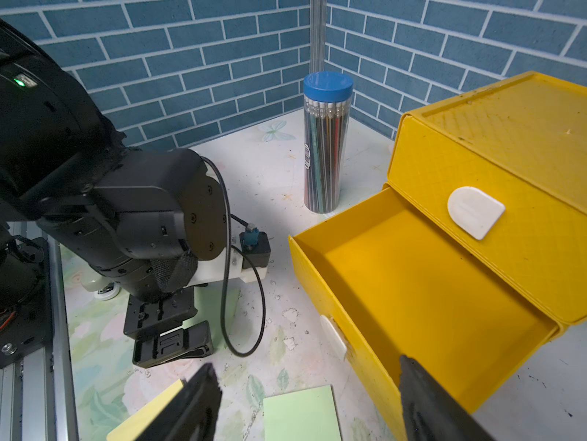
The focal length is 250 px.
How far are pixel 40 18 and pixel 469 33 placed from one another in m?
0.747

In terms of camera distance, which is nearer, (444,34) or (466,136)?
(466,136)

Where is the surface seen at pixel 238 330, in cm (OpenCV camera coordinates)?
(-7.2, 13.6, 32.5)

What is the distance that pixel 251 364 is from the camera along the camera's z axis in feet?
0.979

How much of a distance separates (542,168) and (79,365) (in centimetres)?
50.1

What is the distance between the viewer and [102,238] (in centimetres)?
17.6

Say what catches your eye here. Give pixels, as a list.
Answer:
- open drawer (422, 286)

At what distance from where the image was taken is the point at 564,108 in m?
0.236

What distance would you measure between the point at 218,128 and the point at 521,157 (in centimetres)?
68.8

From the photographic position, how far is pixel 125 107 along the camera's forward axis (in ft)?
1.895

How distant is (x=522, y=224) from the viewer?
0.560 ft

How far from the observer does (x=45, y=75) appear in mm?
128

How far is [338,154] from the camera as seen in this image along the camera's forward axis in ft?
1.275

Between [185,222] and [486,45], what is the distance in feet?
1.865

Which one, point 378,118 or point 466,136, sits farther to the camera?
point 378,118

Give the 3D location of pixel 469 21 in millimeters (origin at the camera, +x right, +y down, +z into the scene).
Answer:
(312, -329, 437)

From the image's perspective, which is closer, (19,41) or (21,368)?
(19,41)

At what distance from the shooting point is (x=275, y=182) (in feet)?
1.741
